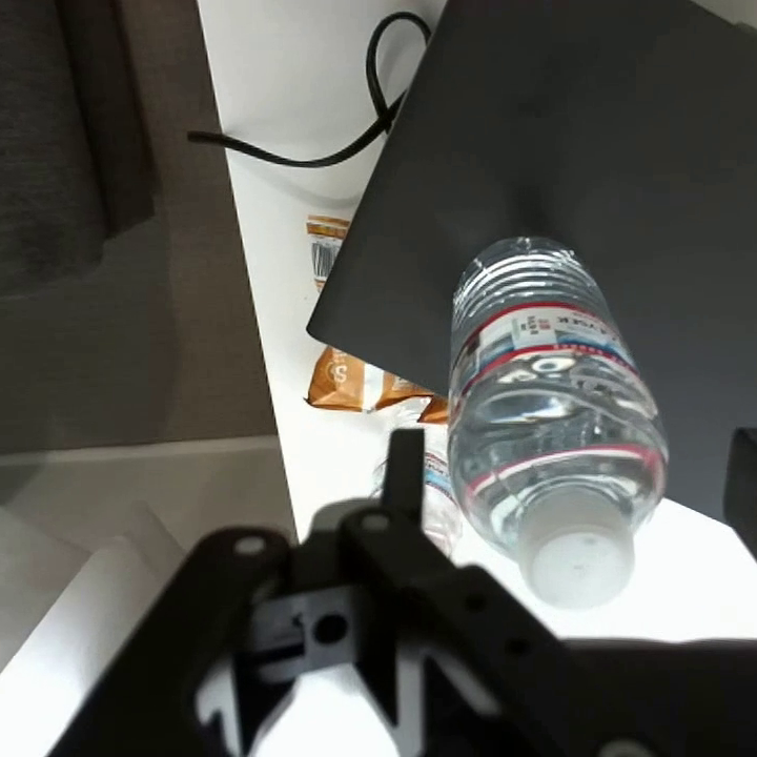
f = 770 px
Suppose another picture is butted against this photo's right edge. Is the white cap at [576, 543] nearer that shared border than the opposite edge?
Yes.
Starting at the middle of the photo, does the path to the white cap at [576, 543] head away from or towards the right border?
Towards.
